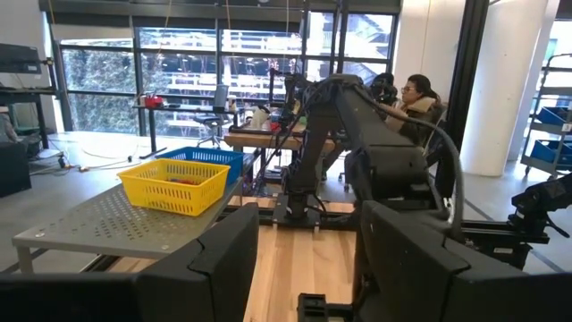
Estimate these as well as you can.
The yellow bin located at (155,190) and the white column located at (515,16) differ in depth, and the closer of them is the yellow bin.
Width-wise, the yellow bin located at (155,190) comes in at 16.5 cm.
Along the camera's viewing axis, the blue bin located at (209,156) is 61.3 cm out.
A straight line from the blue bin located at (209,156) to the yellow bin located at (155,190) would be 17.5 cm long.
